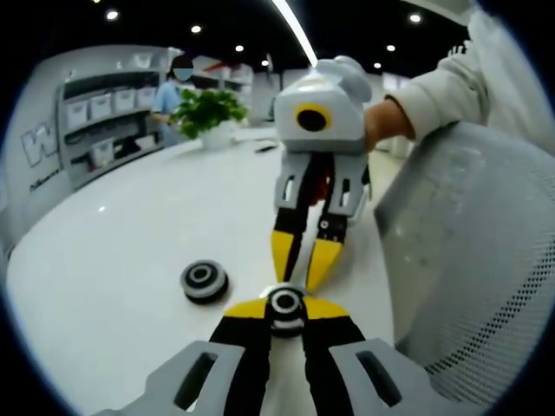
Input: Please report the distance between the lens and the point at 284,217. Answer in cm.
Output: About 16.0 centimeters.
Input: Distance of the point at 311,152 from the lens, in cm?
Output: About 16.9 centimeters.
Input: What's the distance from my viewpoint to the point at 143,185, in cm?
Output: About 41.8 centimeters.
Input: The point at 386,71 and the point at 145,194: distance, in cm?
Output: About 554.7 centimeters.
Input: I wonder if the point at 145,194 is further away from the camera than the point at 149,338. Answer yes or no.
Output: Yes.
